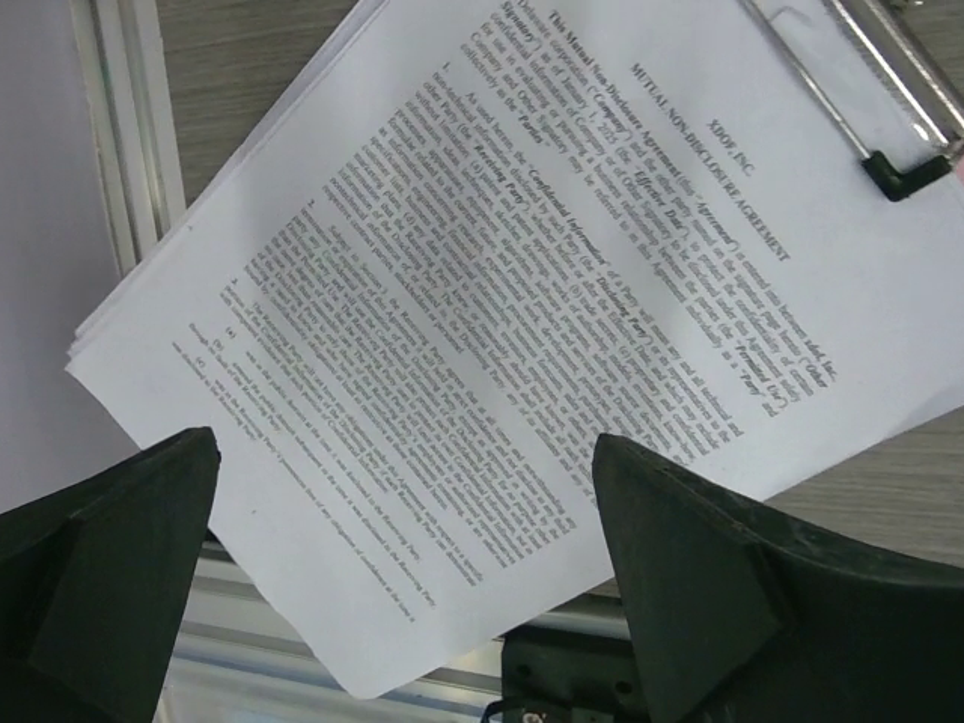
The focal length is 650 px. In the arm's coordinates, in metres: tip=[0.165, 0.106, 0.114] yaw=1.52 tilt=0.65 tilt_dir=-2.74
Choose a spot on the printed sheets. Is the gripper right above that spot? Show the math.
Printed sheets: pixel (499, 302)
Where the gripper would land: (489, 339)
Gap right in the image: about 0.003 m
Gap up in the image: about 0.014 m
Image right, in the arm's axes = (cos(yaw), sin(yaw)) = (cos(1.52), sin(1.52)) = (0.051, 0.999)
Image up, in the arm's axes = (-sin(yaw), cos(yaw)) = (-0.999, 0.051)
Move = gap right * image right + gap up * image up = 0.003 * (0.051, 0.999) + 0.014 * (-0.999, 0.051) = (-0.014, 0.004) m
Goal = tip + move = (0.165, 0.106) + (-0.014, 0.004) = (0.151, 0.110) m
Length of the move = sqrt((-0.014)^2 + 0.004^2) = 0.015 m
Lined up (within 0.02 m)? 0.015 < 0.02, so yes
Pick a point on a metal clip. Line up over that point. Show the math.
Metal clip: pixel (918, 85)
Where the gripper would land: (489, 339)
Gap right in the image: about 0.118 m
Gap up in the image: about 0.083 m
Image right, in the arm's axes = (cos(yaw), sin(yaw)) = (cos(1.52), sin(1.52)) = (0.051, 0.999)
Image up, in the arm's axes = (-sin(yaw), cos(yaw)) = (-0.999, 0.051)
Move = gap right * image right + gap up * image up = 0.118 * (0.051, 0.999) + 0.083 * (-0.999, 0.051) = (-0.077, 0.122) m
Goal = tip + move = (0.165, 0.106) + (-0.077, 0.122) = (0.088, 0.228) m
Length of the move = sqrt((-0.077)^2 + 0.122^2) = 0.144 m
Lined up before moving (within 0.02 m)? 0.144 >= 0.02, so no
